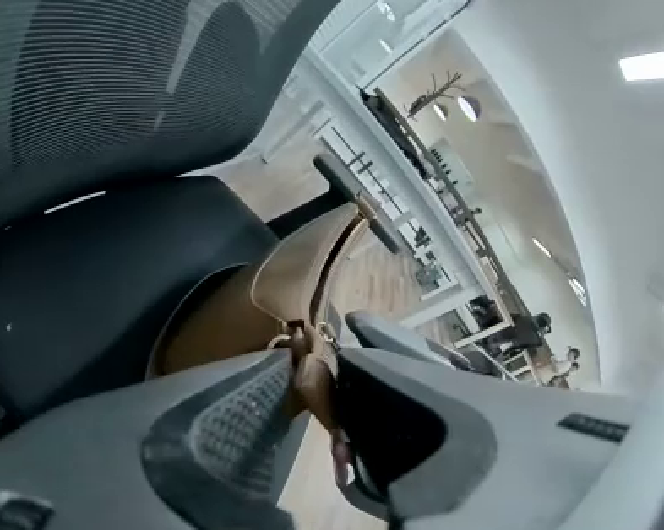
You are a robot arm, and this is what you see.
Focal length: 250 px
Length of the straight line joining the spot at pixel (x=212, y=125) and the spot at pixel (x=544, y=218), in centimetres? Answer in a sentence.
A string stretched from the spot at pixel (x=212, y=125) to the spot at pixel (x=544, y=218) would measure 470.8 cm.
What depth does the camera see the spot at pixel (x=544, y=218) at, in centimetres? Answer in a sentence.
The spot at pixel (x=544, y=218) lies at roughly 337.9 cm from the camera.
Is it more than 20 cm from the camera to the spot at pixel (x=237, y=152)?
Yep
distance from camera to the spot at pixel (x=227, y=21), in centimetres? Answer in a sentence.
From the lens, the spot at pixel (x=227, y=21) is about 18.8 cm away.
